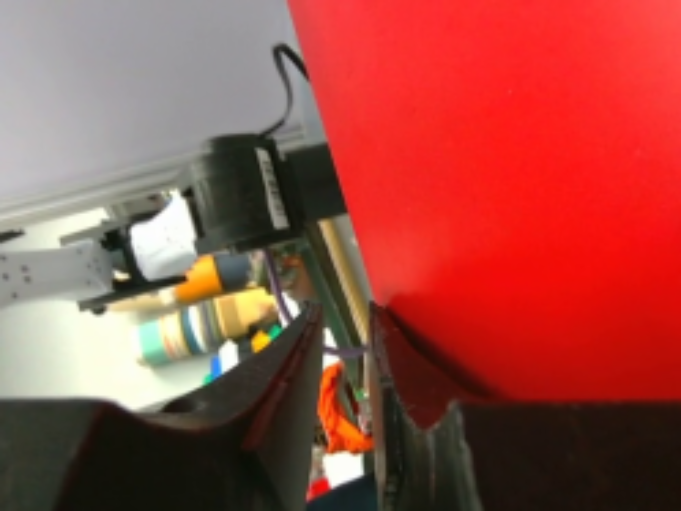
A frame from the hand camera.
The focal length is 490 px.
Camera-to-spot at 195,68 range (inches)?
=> Its depth is about 24.2 inches.
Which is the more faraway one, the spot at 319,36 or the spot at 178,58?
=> the spot at 178,58
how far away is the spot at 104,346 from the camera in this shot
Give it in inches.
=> Roughly 96.1 inches from the viewpoint.
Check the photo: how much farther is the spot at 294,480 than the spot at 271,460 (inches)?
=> Estimated 0.8 inches.
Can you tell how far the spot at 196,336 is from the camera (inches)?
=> Depth: 97.7 inches.
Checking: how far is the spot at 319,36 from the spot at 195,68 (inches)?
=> Estimated: 21.2 inches.
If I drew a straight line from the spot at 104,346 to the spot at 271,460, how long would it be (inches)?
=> Around 104.5 inches, point to point.
